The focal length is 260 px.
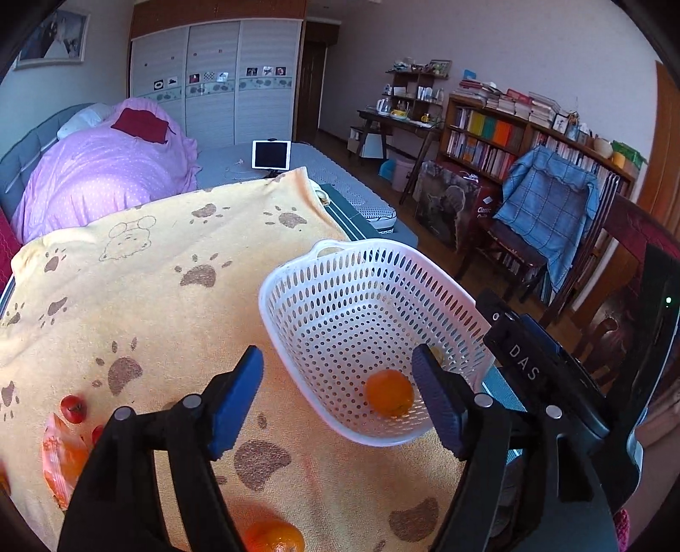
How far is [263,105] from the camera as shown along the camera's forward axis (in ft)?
9.54

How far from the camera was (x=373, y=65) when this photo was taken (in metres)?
2.75

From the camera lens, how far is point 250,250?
32.5cm

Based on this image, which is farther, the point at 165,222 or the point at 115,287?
the point at 165,222

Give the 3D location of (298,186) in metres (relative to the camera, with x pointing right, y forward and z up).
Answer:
(-0.072, 0.453, 0.171)

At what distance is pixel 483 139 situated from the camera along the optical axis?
1590 millimetres

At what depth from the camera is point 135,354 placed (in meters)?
0.20

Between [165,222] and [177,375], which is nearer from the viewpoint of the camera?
[177,375]

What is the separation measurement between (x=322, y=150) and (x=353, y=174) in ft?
3.82

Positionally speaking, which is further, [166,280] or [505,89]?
[505,89]

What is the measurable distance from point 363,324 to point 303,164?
1.66m

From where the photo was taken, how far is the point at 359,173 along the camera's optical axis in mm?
2902

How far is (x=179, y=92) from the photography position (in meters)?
2.29

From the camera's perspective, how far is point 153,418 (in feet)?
0.21

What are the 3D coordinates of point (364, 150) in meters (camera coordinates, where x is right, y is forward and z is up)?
(0.344, 3.019, 1.650)

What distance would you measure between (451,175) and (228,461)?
1.92 meters

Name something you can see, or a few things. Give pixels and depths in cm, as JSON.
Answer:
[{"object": "white perforated basket", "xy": [340, 271], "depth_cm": 25.4}, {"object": "paw-print towel", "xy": [170, 254], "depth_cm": 30.1}]

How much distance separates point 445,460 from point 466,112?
2395 millimetres
